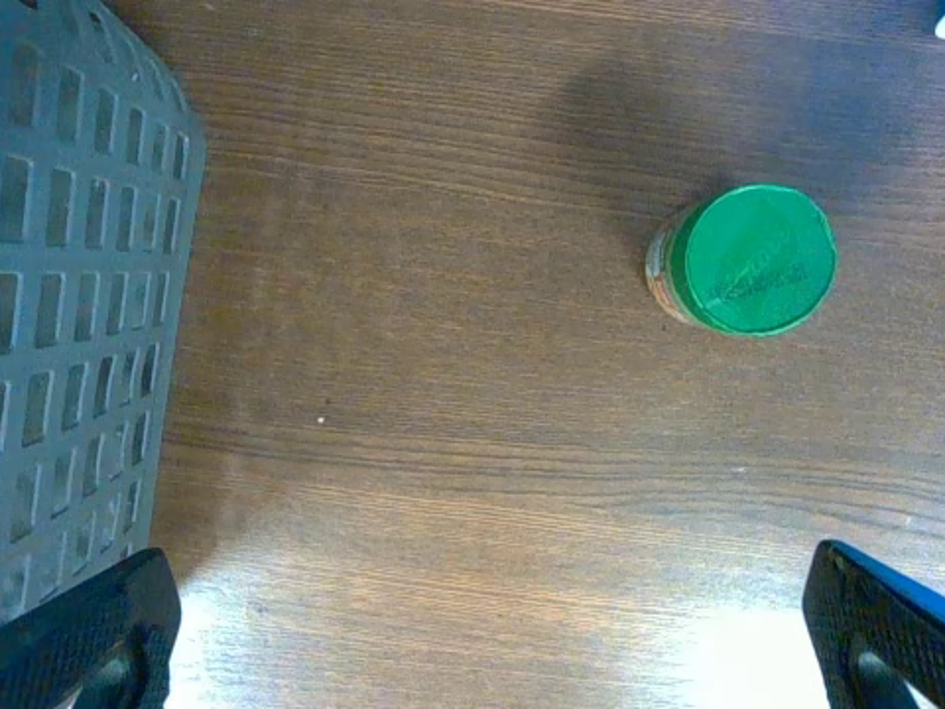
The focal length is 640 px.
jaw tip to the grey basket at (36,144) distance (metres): 0.216
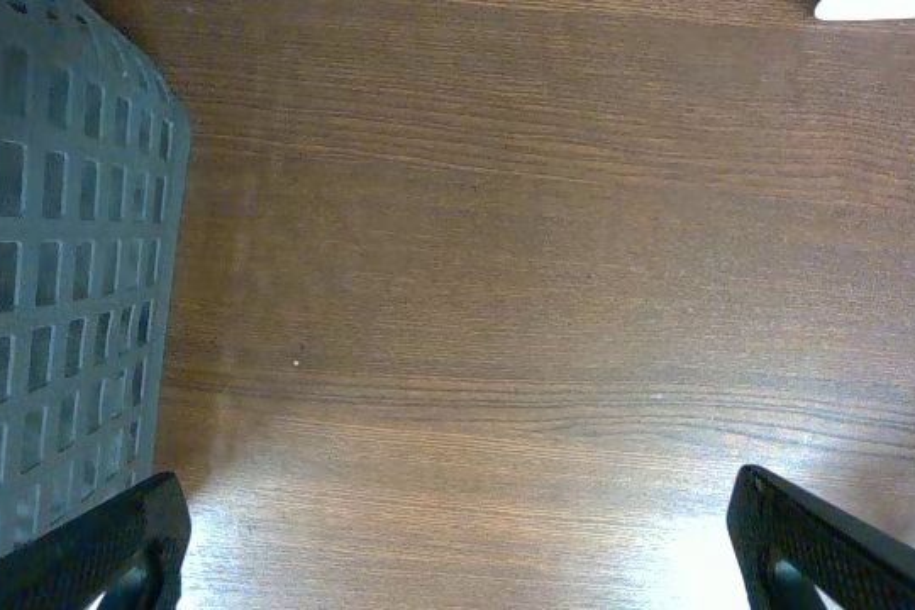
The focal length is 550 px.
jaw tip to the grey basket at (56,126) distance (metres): 0.236
